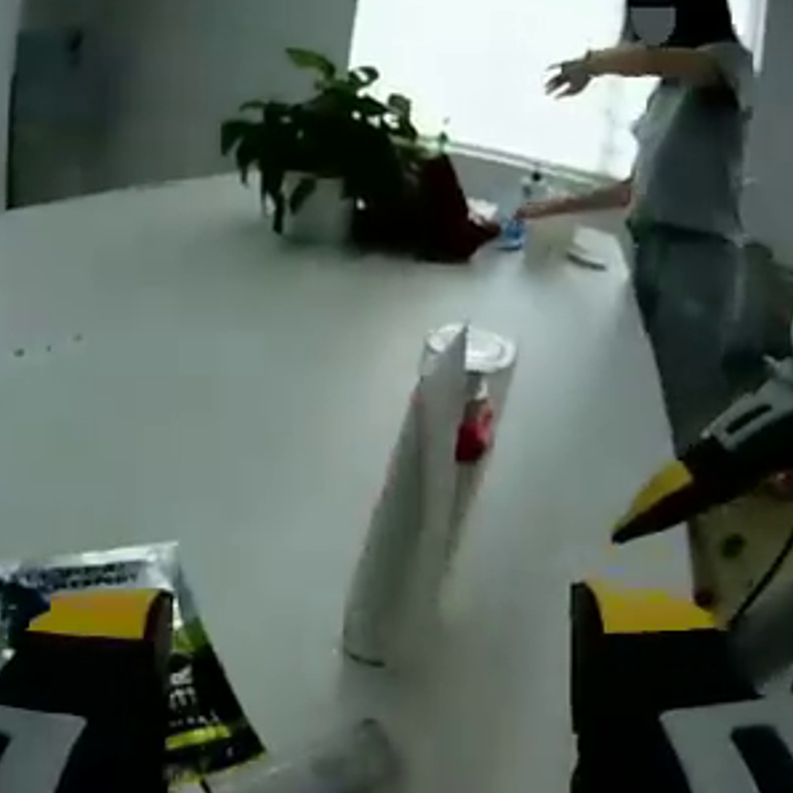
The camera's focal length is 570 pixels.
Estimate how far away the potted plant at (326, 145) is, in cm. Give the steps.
Physical span ≈ 28.0 cm
Edges: (269, 211), (374, 93)
Span in the image = √((374 - 269)² + (211 - 93)²) = 158 px
Distance = focal length · physical span / span in the image = 570 · 28.0 / 158 = 101.0 cm
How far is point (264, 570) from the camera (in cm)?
31.1
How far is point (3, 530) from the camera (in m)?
0.287
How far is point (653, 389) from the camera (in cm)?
63.2
